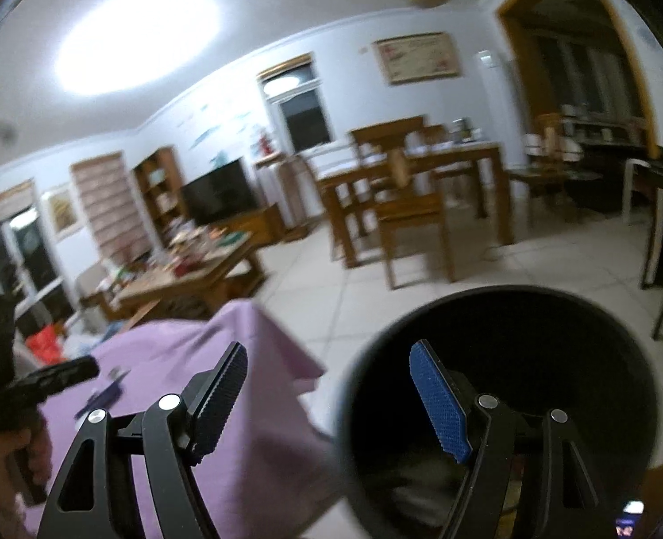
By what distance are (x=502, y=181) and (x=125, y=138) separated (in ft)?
17.685

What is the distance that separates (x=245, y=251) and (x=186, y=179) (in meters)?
2.622

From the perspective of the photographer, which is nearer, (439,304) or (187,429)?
(187,429)

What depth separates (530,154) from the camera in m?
2.362

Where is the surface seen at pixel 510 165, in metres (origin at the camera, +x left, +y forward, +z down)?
(-2.237, 2.725, -1.315)

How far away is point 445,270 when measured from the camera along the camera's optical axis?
1747mm

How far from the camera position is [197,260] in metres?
1.904

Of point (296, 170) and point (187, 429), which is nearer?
point (187, 429)

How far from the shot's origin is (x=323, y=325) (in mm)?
1581

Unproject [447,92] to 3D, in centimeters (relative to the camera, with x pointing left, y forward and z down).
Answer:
(-149.1, 275.6, -227.4)

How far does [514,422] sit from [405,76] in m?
3.818

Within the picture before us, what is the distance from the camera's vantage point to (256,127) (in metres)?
3.383

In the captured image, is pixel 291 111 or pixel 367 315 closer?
pixel 367 315

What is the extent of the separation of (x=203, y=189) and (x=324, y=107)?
6.667ft

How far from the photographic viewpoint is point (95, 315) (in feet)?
7.602

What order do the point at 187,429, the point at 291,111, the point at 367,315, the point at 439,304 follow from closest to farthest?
the point at 187,429, the point at 439,304, the point at 367,315, the point at 291,111

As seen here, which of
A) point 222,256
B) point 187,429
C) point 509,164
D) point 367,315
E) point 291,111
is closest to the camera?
point 187,429

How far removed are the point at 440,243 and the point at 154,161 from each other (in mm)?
4313

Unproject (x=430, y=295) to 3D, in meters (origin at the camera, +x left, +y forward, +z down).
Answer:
(-0.586, 1.550, 0.148)

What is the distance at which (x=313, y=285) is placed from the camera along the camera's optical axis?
2.112 m

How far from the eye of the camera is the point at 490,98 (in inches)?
98.45

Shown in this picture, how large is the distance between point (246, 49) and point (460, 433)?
13.869ft

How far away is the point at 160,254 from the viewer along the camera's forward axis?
7.993ft
